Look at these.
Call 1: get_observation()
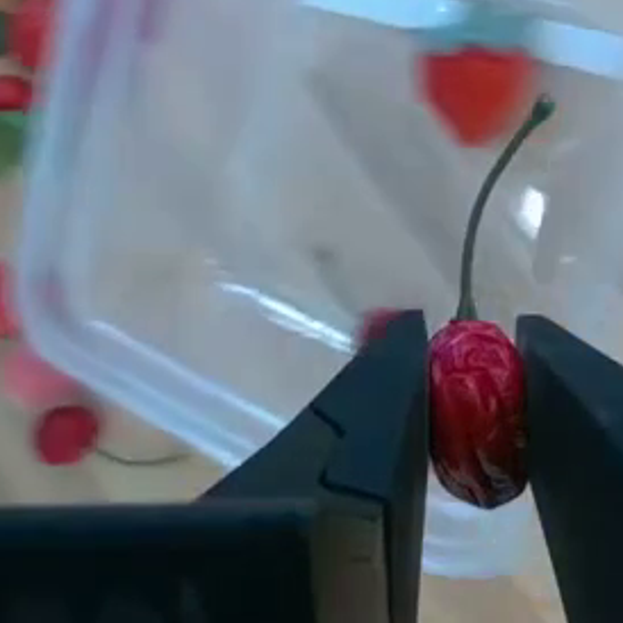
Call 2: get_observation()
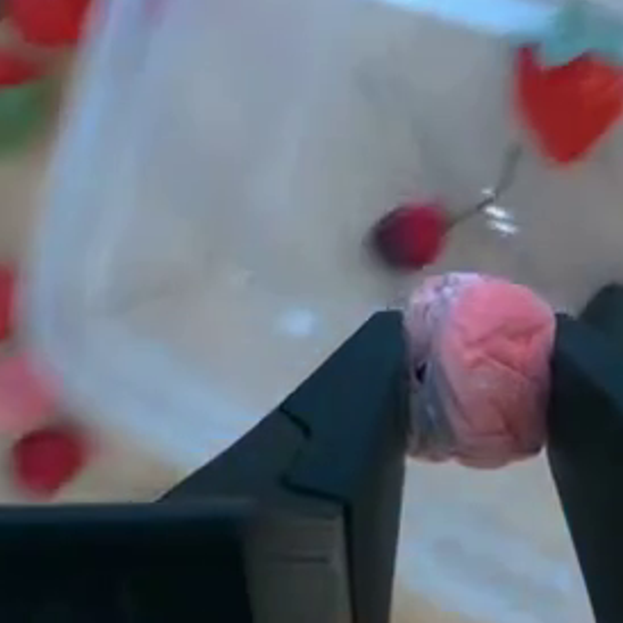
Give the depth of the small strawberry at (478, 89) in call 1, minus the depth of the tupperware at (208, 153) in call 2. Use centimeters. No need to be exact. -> -4 centimetres
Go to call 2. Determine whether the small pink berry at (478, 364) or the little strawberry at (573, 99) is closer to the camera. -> the small pink berry
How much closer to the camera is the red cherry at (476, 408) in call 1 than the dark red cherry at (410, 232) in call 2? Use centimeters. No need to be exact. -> 13 centimetres
